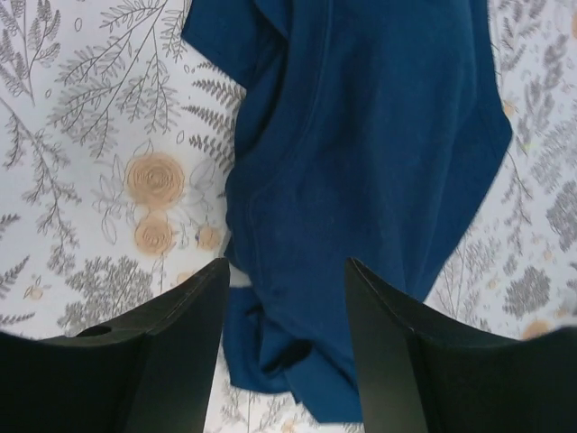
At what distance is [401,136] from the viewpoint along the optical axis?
228 mm

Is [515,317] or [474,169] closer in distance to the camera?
[474,169]

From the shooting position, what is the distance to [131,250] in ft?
0.85

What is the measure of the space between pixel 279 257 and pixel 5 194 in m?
0.18

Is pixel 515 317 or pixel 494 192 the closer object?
pixel 494 192

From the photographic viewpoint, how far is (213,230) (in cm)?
27.2

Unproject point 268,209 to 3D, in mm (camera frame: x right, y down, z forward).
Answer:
(-13, -7, 232)

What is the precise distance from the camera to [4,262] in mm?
240

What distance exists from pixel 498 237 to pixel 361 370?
11.74 inches

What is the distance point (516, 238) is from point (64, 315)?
408 mm

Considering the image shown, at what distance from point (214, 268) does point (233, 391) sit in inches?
8.86

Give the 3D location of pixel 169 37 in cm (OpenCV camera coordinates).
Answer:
(-8.0, -12.2, 23.4)

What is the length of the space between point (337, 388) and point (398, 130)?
20.2 centimetres

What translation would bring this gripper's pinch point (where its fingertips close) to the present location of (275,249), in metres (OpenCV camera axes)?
(-0.008, 0.000, 0.087)

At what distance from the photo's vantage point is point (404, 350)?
70 mm

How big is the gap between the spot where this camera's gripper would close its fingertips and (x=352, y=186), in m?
0.10

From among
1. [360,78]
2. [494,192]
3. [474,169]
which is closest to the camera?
[360,78]

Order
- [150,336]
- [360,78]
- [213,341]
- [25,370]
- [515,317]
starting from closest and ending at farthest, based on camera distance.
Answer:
1. [25,370]
2. [150,336]
3. [213,341]
4. [360,78]
5. [515,317]

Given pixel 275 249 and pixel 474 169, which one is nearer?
pixel 275 249

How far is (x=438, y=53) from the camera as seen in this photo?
0.21m

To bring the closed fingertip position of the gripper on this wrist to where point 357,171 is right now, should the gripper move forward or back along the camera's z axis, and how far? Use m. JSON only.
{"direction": "forward", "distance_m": 0.081}

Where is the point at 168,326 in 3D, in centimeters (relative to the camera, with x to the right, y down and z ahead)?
(-2.7, 2.3, 7.8)

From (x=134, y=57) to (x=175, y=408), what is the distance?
226 mm

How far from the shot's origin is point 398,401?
0.07 meters

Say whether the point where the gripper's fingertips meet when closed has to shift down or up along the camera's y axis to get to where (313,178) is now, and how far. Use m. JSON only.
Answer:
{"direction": "up", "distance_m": 0.047}

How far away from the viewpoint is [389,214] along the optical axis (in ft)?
0.78

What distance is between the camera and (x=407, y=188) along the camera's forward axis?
246mm
